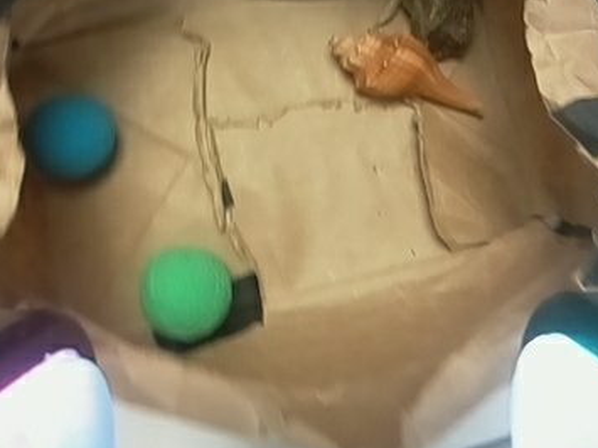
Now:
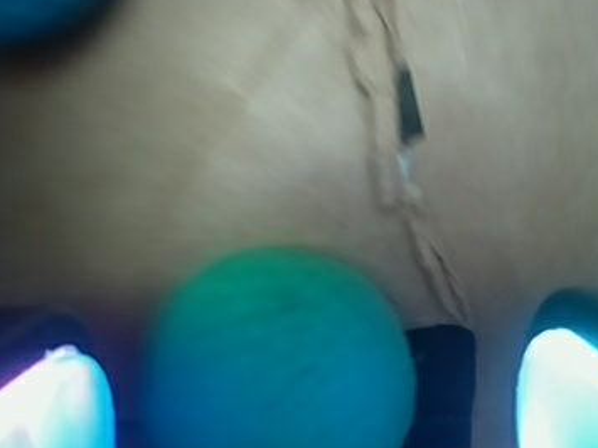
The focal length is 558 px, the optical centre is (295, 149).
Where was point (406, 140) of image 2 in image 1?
[227, 206]
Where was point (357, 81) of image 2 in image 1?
[207, 186]
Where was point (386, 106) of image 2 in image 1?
[217, 195]
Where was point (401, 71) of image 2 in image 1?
[223, 181]
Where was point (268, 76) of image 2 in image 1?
[174, 186]
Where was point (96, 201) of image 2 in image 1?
[108, 241]
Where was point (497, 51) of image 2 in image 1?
[258, 170]
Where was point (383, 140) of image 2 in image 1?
[217, 207]
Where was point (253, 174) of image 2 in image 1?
[171, 224]
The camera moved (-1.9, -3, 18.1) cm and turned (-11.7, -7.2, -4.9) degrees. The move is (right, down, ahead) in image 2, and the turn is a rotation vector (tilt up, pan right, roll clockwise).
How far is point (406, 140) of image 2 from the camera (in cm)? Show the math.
Match in image 1: (227, 206)
Lens distortion: small
With the camera's turn undone = (227, 206) rotated by (11.7, 7.2, 4.9) degrees = (298, 89)
Parallax in x = 298 - 406 = -108 px
Pixels from centre = 298 - 295 = 3 px
Depth = (focal length * move right - pixels from centre * move ahead) / parallax = (558 * (-1.9) - 3 * 18.1) / (-108) = (-1060.2 - 54.3) / (-108) = -1114.5 / (-108) = 10.3 cm
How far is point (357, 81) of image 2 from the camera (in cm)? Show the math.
Match in image 1: (207, 186)
Lens distortion: small
With the camera's turn undone = (207, 186) rotated by (11.7, 7.2, 4.9) degrees = (280, 67)
Parallax in x = 280 - 357 = -77 px
Pixels from centre = 280 - 295 = -15 px
Depth = (focal length * move right - pixels from centre * move ahead) / parallax = (558 * (-1.9) - (-15) * 18.1) / (-77) = (-1060.2 - (-271.5)) / (-77) = -788.7 / (-77) = 10.2 cm
